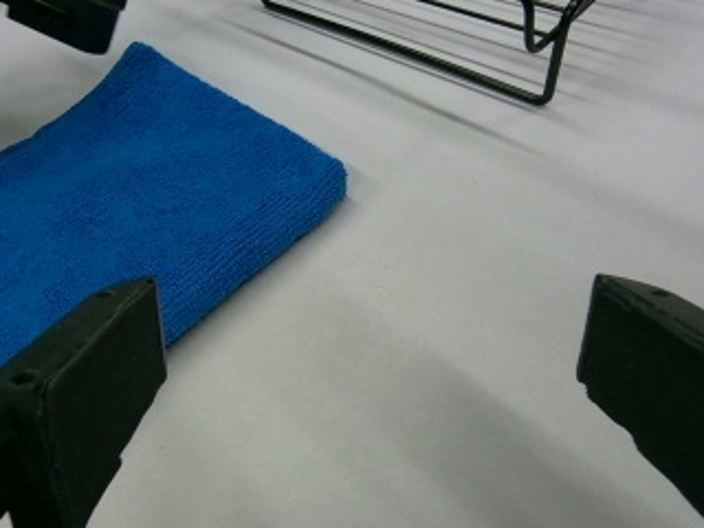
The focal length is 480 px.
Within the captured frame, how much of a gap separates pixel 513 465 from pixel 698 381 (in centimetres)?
6.9

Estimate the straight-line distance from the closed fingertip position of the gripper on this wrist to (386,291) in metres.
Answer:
0.055

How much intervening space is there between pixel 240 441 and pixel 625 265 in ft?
0.443

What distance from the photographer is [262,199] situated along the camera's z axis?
18.3 centimetres

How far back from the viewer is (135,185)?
0.645 ft

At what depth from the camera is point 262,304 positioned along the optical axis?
0.559 feet

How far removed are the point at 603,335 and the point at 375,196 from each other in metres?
0.118

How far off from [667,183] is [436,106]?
97 mm

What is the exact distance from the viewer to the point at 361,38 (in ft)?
0.862

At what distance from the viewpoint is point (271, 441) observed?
0.464ft

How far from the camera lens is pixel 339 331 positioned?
0.160 meters

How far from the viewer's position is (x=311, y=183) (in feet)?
0.607

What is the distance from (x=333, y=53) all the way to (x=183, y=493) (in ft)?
0.733

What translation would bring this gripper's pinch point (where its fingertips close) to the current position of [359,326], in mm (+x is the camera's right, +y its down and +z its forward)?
(0, 14, 47)

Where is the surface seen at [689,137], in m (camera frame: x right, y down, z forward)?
(0.129, -0.049, 0.190)

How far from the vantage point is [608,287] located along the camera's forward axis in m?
0.088

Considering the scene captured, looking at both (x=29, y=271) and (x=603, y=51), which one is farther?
(x=603, y=51)

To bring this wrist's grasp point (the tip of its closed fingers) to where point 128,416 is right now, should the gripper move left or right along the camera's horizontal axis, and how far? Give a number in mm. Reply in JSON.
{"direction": "left", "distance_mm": 40}

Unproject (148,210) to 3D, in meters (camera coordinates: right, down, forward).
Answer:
(-0.082, -0.022, 0.187)

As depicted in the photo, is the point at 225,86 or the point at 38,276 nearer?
the point at 38,276

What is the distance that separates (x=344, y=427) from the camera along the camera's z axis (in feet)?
0.462

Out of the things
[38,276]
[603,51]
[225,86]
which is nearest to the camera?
[38,276]

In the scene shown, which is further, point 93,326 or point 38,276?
point 38,276

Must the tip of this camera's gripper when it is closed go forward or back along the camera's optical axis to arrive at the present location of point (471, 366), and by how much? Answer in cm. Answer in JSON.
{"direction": "forward", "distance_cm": 3.4}

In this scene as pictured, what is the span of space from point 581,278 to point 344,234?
8.3 centimetres

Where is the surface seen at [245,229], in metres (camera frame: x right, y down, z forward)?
(-0.040, -0.013, 0.175)

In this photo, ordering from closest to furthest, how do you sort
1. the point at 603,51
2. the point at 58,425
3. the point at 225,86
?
the point at 58,425
the point at 603,51
the point at 225,86
